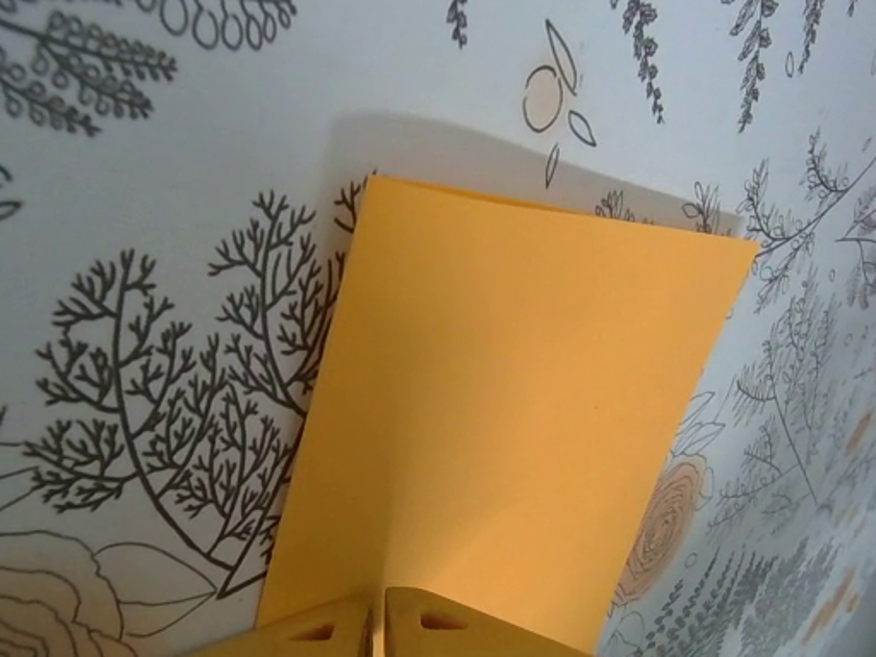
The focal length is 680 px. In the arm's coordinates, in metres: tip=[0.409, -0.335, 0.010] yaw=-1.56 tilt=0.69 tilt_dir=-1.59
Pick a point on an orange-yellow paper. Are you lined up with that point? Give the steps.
Orange-yellow paper: at (517, 348)
Spot straight below the gripper: (369, 619)
Error right in the picture ≈ 0.025 m
Error up in the picture ≈ 0.035 m
Picture right, in the arm's axes = (cos(yaw), sin(yaw)) = (cos(-1.56), sin(-1.56)) = (0.011, -1.000)
Picture up, in the arm's axes = (-sin(yaw), cos(yaw)) = (1.000, 0.011)
Move = error right × picture right + error up × picture up = 0.025 × (0.011, -1.000) + 0.035 × (1.000, 0.011) = (0.035, -0.025) m
New position = tip + move = (0.409, -0.335) + (0.035, -0.025) = (0.444, -0.360) m
Distance to move = √(0.035² + (-0.025)²) = 0.043 m
Lined up (within 0.02 m)? 0.043 ≥ 0.02, so no
